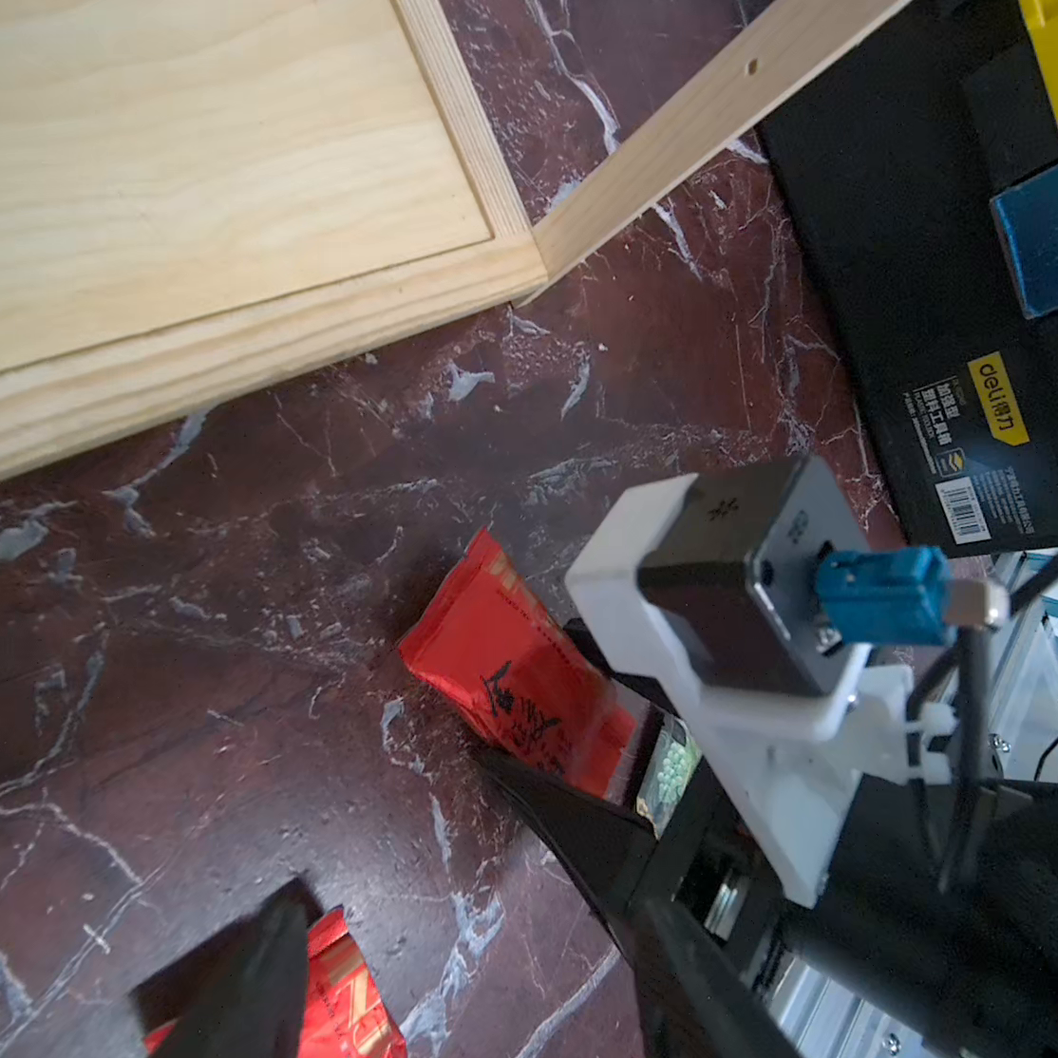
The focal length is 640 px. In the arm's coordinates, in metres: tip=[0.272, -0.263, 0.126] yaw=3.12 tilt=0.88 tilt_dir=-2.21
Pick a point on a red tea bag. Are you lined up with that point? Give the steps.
Red tea bag: at (486, 647)
Where the gripper would land if lowered vertically: (248, 823)
Offset right in the picture ≈ 0.068 m
Offset up in the picture ≈ 0.049 m
Picture right, in the arm's axes = (cos(yaw), sin(yaw)) = (cos(3.12), sin(3.12)) = (-1.000, 0.022)
Picture up, in the arm's axes = (-sin(yaw), cos(yaw)) = (-0.022, -1.000)
Move = offset right × picture right + offset up × picture up = 0.068 × (-1.000, 0.022) + 0.049 × (-0.022, -1.000) = (-0.069, -0.048) m
New position = tip + move = (0.272, -0.263) + (-0.069, -0.048) = (0.203, -0.311) m
Length of the move = √((-0.069)² + (-0.048)²) = 0.084 m
Lined up (within 0.02 m)? 0.084 ≥ 0.02, so no
